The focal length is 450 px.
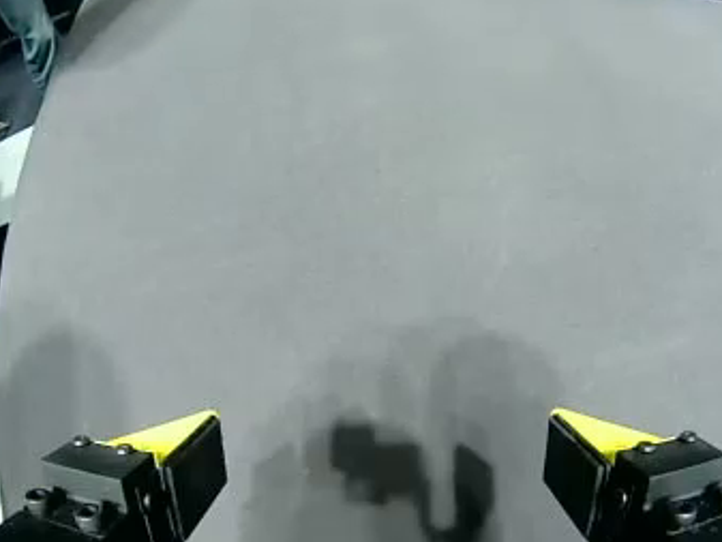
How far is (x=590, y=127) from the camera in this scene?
28.3 centimetres

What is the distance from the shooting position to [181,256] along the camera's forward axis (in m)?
0.284

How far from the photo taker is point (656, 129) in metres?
0.277

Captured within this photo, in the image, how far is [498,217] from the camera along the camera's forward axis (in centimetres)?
26.8

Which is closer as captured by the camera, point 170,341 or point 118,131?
point 170,341

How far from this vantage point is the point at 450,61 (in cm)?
31.8

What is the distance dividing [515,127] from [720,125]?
190mm

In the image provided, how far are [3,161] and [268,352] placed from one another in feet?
2.618

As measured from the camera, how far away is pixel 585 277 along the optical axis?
24.7 centimetres

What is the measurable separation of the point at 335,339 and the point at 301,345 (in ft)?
0.066

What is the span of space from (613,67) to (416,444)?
12.62 inches

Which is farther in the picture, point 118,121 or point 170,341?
point 118,121

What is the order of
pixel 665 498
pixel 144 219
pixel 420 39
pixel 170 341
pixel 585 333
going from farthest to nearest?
pixel 420 39 > pixel 144 219 > pixel 170 341 > pixel 585 333 > pixel 665 498

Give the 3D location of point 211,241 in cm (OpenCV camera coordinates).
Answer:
(-9.8, -1.9, 28.5)

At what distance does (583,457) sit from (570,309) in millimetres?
176

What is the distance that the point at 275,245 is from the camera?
0.279 meters

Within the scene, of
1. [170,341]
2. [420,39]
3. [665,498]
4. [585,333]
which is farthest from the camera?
[420,39]

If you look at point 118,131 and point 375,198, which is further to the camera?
point 118,131

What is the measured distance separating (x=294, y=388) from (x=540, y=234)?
0.563 feet

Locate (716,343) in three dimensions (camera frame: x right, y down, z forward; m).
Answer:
(0.223, 0.048, 0.219)

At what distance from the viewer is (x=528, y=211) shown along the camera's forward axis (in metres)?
0.267

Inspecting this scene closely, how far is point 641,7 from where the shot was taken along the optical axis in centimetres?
32.7

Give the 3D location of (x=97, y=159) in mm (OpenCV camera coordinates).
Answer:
(-222, -91, 327)
